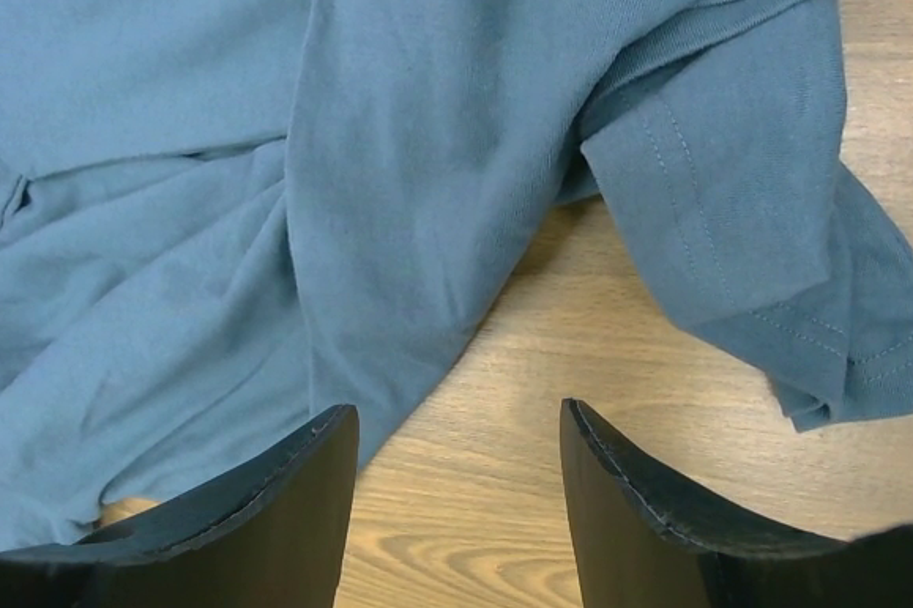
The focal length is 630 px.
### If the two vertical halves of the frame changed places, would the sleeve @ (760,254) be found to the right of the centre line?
no

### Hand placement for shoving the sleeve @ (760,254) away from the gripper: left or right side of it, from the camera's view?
left

